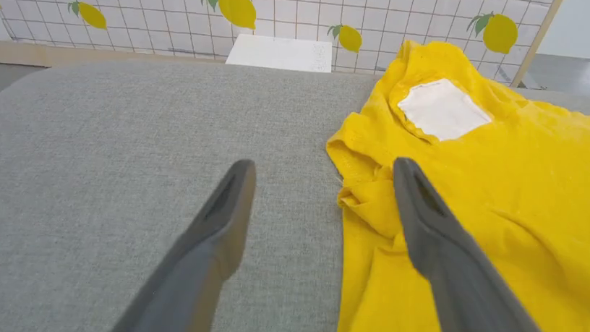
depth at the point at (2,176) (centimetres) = 23.0
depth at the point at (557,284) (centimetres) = 16.4
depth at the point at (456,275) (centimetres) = 7.2
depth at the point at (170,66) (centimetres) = 33.9
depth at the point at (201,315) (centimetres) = 7.1
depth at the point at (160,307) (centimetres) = 6.4
